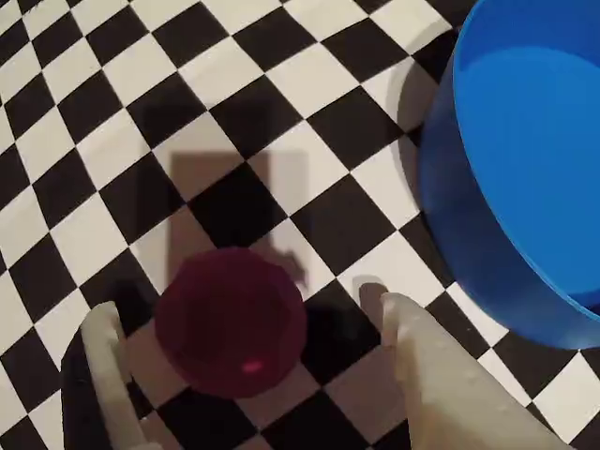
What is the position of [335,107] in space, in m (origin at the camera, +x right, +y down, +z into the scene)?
(-0.001, -0.032, 0.144)

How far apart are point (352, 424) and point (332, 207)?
0.06m

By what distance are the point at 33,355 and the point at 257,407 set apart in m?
0.07

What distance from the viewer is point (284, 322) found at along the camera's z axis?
10.3cm

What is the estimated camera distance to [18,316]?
0.12 metres

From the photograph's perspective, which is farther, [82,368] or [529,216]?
[529,216]

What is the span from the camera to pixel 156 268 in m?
0.13

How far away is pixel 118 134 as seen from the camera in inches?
5.55

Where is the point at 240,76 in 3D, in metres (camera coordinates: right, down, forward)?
(-0.029, -0.043, 0.147)

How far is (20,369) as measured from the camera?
4.70 inches

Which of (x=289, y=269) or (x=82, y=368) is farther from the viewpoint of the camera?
(x=289, y=269)

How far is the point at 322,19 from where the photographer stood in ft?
0.50

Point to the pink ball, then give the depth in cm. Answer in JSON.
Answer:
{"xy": [230, 322], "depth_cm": 9.9}

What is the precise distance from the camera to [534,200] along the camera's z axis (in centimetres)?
13.9

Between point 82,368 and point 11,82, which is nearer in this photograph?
point 82,368

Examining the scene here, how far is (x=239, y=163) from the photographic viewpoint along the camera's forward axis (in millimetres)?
139

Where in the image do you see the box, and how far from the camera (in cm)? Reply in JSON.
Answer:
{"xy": [525, 178], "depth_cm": 14.0}

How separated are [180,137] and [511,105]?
0.10 m

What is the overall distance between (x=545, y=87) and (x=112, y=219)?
0.455ft
